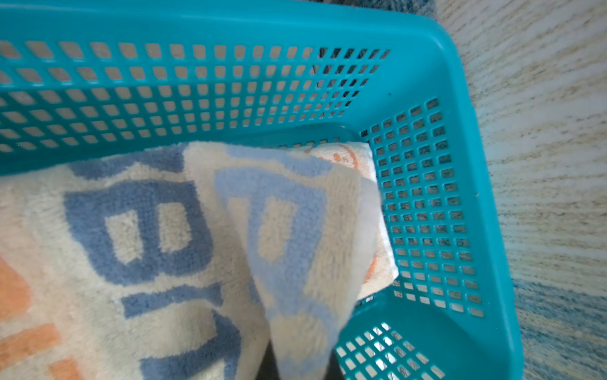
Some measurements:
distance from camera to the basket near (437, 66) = 176 millimetres
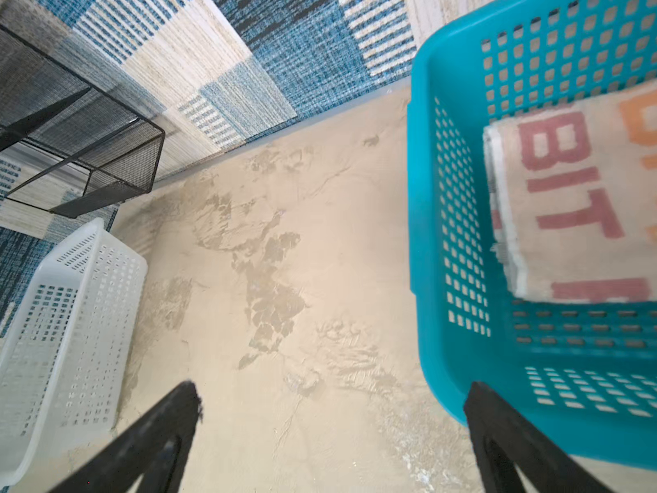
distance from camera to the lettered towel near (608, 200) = 175 millimetres
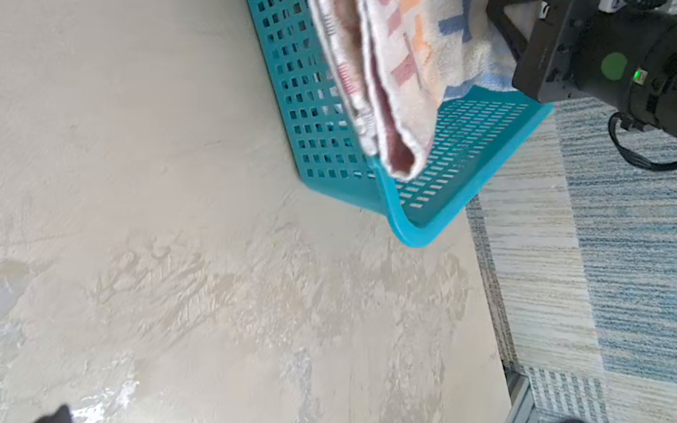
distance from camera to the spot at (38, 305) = 247 millimetres
